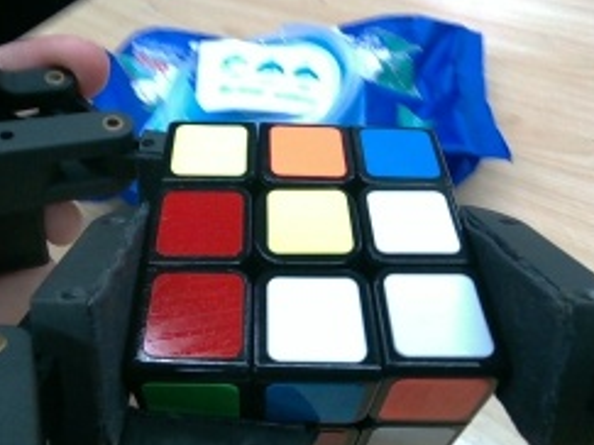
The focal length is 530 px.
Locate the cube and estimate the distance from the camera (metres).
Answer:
(309, 221), 0.091 metres

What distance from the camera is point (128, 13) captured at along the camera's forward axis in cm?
42.5

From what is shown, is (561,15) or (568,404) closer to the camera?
(568,404)

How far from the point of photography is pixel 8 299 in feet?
0.459

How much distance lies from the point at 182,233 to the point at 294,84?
17.9 centimetres

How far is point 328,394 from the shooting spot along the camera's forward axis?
0.078m

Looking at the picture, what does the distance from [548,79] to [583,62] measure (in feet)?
0.078

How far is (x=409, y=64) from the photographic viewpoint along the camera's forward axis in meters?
0.277

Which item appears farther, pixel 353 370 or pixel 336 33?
pixel 336 33

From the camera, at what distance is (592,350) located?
7.0 cm

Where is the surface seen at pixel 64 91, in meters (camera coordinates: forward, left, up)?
(0.126, 0.058, 0.032)

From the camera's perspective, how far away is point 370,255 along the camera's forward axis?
8.7 cm

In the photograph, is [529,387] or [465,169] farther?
[465,169]

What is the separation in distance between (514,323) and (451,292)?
1.0cm

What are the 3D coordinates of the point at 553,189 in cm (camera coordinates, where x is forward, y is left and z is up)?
(25.5, -11.8, 1.5)

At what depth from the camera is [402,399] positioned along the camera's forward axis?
0.081 m

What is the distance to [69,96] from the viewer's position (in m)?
0.128
